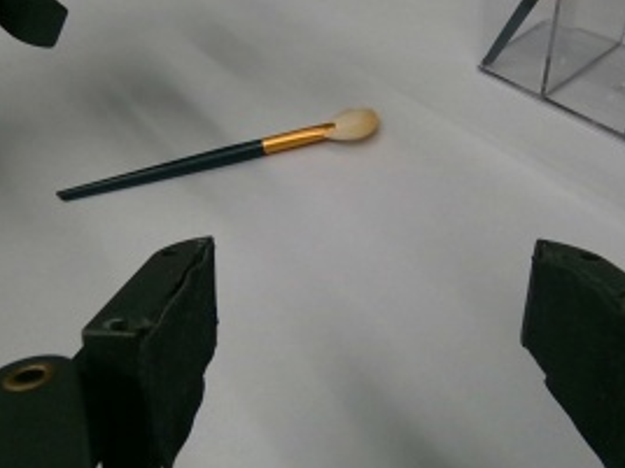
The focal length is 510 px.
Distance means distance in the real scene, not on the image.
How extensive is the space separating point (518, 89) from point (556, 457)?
0.543 feet

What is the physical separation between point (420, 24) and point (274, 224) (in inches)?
6.22

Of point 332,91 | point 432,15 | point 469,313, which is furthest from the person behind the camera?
point 432,15

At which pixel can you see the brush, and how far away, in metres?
[213, 161], 0.243 metres

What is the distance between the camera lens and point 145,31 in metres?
0.358

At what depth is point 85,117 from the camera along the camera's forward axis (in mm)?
302

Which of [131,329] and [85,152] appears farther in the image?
[85,152]

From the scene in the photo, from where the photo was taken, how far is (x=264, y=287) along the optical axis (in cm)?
19.6

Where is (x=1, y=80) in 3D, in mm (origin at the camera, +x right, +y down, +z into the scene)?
(-218, -108, 355)

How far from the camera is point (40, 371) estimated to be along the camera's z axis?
0.223 feet

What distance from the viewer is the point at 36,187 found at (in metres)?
0.268

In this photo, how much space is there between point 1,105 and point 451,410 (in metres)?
0.335

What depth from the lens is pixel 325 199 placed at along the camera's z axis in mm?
218

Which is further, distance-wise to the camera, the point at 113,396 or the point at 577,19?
the point at 577,19

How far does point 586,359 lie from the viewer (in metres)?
0.081

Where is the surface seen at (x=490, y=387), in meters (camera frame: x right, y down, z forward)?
(0.055, 0.047, 0.154)

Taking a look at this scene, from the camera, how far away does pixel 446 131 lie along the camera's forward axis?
0.228 meters

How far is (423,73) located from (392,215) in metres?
0.096
